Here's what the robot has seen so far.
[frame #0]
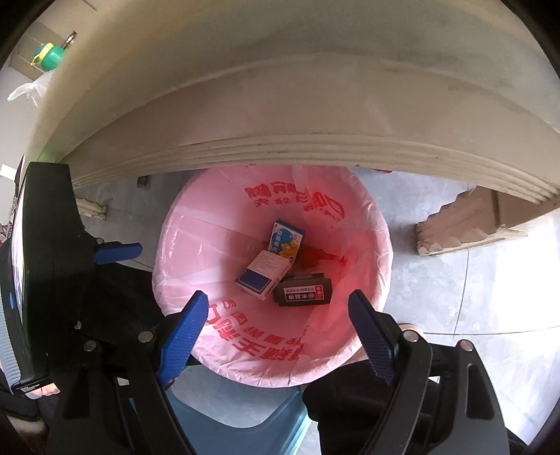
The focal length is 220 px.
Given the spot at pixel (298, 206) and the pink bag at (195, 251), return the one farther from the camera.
The spot at pixel (298, 206)

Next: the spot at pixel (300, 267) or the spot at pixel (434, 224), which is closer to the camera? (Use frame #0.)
The spot at pixel (434, 224)

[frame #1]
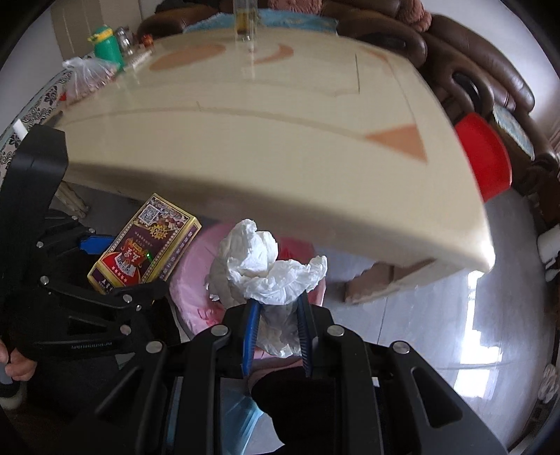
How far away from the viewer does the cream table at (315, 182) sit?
8 inches

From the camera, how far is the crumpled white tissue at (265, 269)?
4 inches

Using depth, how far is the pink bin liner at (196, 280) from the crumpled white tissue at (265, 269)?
13 inches

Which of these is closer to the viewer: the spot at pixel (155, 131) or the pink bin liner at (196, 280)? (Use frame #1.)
The spot at pixel (155, 131)

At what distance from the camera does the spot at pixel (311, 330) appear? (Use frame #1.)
3 inches

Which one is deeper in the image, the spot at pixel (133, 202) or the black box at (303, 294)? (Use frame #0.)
The spot at pixel (133, 202)

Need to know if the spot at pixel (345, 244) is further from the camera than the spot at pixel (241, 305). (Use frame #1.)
Yes

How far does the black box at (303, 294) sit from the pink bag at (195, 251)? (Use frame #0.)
8 inches

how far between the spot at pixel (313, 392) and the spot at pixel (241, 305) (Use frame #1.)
12 inches

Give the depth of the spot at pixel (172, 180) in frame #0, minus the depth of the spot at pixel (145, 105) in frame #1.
14 inches

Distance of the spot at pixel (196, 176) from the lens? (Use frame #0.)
9 inches

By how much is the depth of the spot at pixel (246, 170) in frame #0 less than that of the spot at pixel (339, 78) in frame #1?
2 inches

